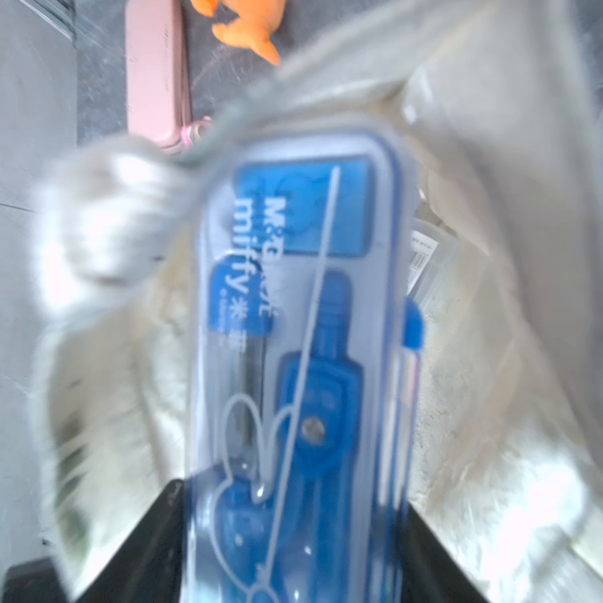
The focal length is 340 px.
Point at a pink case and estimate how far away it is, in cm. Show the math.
Pixel: (157, 72)
Edges: (126, 74), (187, 73)
Span in pixels = sqrt((187 - 126)**2 + (74 - 73)**2) = 61 px
True span ~ 7.1 cm
Depth = focal length * true span / span in pixels = 340 * 7.1 / 61 = 39.6 cm
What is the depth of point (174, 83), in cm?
35.9
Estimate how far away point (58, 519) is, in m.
0.100
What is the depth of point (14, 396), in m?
0.468
